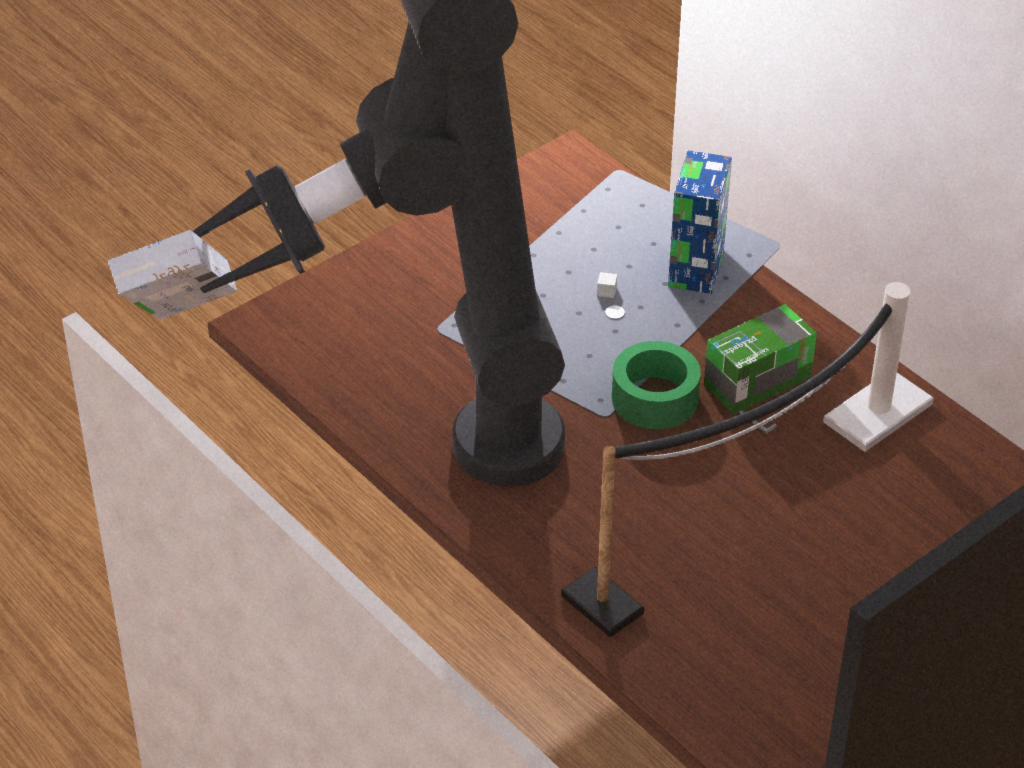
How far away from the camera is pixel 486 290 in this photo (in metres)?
2.600

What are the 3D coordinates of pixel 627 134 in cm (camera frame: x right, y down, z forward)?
(23.1, -50.0, 464.7)

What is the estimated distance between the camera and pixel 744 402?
9.427ft

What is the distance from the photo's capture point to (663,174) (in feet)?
14.947

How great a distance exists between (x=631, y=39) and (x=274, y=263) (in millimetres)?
2506

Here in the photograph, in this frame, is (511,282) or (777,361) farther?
(777,361)

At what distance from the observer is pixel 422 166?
2454 mm

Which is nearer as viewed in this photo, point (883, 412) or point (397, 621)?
point (397, 621)

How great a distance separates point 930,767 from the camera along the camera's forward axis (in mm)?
2409

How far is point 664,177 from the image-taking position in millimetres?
4549

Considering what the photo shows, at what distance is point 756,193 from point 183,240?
3.944 ft

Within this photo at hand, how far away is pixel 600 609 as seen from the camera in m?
2.630

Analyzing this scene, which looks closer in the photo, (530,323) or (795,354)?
(530,323)

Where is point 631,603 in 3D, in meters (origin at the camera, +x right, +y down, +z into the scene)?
(0.136, 0.249, 2.637)

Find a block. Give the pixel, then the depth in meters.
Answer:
(607,285), 3.017 meters

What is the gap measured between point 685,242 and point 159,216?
1731 millimetres

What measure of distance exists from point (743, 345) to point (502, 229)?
1.473ft

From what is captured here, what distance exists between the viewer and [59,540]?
385.5 cm
